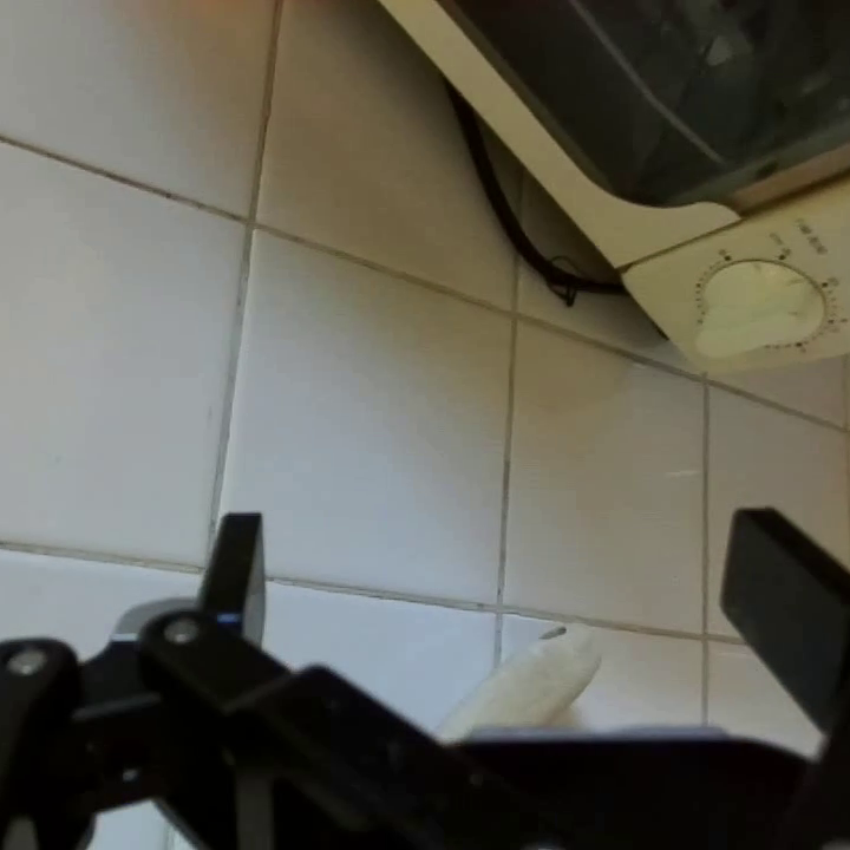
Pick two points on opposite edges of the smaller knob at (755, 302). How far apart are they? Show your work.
Physical size ≈ 3.0 cm
Opposite edges: (746, 260), (765, 347)
Size in the image = √((765 − 746)² + (347 − 260)²) = 89 px
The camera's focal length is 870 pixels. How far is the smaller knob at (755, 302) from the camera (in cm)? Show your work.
Distance from the camera = focal length × physical size ÷ size in the image = 870 × 3.0 ÷ 89 = 29.3 cm
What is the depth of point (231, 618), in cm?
12.2
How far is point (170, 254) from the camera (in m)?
0.26
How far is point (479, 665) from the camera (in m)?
0.30
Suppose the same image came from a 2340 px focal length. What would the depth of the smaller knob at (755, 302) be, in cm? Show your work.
Distance from the camera = focal length × physical size ÷ size in the image = 2340 × 3.0 ÷ 89 = 78.9 cm
